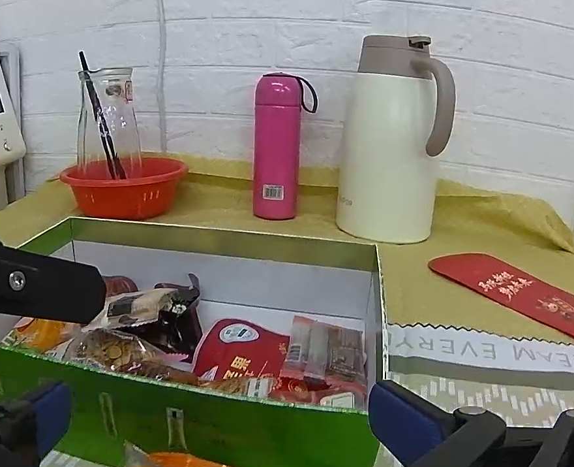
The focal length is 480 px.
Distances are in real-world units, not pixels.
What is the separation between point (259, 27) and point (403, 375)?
1.778ft

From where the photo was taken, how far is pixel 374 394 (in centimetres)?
12.5

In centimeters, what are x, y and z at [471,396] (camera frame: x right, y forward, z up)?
(13.2, 31.0, -11.0)

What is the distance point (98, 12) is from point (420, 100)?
527 mm

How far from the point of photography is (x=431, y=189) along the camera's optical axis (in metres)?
0.60

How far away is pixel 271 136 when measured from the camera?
0.65 m

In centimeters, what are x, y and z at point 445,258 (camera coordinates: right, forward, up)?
(18.9, 55.8, -2.7)

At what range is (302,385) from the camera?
0.28 m

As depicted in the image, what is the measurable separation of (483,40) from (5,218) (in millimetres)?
737

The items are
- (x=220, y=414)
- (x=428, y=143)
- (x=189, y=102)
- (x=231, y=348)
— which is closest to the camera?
(x=220, y=414)

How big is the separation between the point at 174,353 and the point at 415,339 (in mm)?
191

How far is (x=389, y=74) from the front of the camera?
56.2 cm

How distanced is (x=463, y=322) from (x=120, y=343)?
0.29 meters

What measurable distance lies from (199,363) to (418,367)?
15.9 centimetres

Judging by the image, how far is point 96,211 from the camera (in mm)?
623

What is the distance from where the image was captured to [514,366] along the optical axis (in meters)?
0.34

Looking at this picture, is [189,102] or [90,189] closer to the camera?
[90,189]

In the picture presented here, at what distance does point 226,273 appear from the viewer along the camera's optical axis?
40.7cm

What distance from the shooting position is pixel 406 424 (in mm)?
108

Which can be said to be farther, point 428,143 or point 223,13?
point 223,13

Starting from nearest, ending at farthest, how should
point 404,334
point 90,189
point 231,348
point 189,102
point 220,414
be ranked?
1. point 220,414
2. point 231,348
3. point 404,334
4. point 90,189
5. point 189,102

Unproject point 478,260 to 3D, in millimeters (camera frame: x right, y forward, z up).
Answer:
(229, 549, -30)

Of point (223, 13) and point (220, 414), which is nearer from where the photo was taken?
point (220, 414)
